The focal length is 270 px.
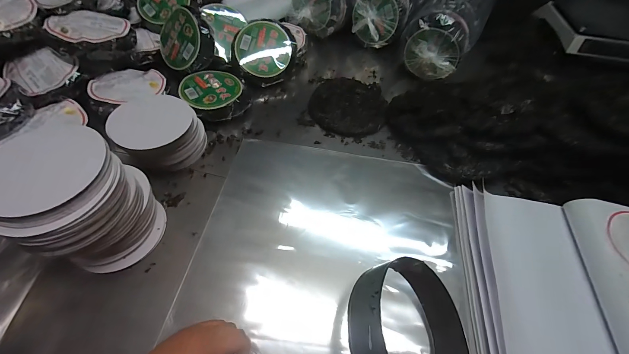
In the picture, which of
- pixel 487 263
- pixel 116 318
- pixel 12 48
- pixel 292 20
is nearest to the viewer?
pixel 116 318

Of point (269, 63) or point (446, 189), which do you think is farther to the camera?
point (269, 63)

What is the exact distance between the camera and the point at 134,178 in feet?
1.322

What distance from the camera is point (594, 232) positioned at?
47.3 centimetres

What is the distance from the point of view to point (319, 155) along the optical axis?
22.87 inches

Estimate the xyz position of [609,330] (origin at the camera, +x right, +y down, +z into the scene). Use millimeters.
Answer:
(453, 236, 407)

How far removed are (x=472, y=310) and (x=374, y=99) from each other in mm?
502

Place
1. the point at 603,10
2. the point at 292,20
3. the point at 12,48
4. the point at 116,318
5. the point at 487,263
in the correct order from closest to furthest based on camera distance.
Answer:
the point at 116,318 → the point at 487,263 → the point at 12,48 → the point at 292,20 → the point at 603,10

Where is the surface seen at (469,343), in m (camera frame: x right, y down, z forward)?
(0.232, 0.250, 0.397)

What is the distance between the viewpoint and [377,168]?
1.865 feet

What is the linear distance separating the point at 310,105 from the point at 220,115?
21.7 cm

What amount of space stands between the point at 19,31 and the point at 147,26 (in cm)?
27.4

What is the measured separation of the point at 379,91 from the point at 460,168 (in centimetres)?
29.4

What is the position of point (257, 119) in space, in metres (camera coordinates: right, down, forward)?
(-0.138, -0.139, 0.643)

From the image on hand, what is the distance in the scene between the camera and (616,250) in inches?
17.39

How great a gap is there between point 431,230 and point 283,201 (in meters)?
0.282

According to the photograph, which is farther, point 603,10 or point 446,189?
point 603,10

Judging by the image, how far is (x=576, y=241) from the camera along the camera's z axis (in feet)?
1.601

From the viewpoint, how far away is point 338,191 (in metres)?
0.537

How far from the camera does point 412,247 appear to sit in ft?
1.523

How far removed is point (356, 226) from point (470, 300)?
0.211 m

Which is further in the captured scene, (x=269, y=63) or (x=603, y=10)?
(x=603, y=10)

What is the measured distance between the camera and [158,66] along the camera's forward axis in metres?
0.672
